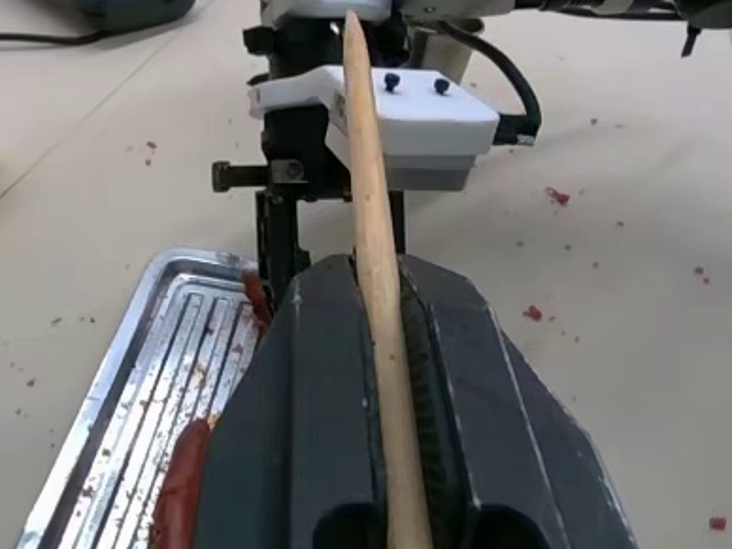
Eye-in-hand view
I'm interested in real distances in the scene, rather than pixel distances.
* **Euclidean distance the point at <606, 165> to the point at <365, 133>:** 35.8 centimeters
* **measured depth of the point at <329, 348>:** 7.1 centimeters
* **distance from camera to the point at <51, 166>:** 41.5 centimeters
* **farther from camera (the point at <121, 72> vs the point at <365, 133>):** The point at <121, 72>
